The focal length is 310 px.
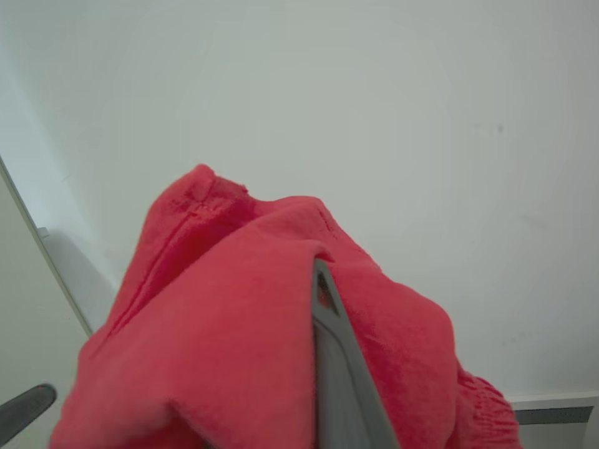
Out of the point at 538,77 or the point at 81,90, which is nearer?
the point at 538,77

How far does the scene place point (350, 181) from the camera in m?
0.57

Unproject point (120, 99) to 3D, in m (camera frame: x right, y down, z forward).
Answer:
(-0.370, -0.258, 0.653)

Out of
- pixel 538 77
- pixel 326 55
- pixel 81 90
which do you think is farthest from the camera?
pixel 81 90

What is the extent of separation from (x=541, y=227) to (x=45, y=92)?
997mm

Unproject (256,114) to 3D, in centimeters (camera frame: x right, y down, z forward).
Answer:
(-8.4, -21.0, 60.3)

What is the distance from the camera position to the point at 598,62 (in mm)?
389

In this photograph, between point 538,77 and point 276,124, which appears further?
point 276,124

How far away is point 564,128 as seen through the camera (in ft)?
1.40

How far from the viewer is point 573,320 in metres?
0.49

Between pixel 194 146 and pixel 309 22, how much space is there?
1.098 ft

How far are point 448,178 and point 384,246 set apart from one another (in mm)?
166

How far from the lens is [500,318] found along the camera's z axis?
0.54 metres

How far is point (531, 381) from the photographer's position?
549 millimetres

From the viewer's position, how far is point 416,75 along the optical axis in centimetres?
48.1

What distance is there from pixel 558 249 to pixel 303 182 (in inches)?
17.76

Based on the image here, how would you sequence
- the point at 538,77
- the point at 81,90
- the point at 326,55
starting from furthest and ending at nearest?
the point at 81,90 → the point at 326,55 → the point at 538,77

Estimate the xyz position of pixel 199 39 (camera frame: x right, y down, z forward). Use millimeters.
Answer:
(-187, -346, 596)

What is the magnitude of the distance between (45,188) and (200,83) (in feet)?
1.56

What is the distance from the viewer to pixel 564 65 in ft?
1.33

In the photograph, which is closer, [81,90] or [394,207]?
[394,207]

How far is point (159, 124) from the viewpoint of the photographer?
66.6cm

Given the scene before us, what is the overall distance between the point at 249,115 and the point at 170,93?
0.18 meters
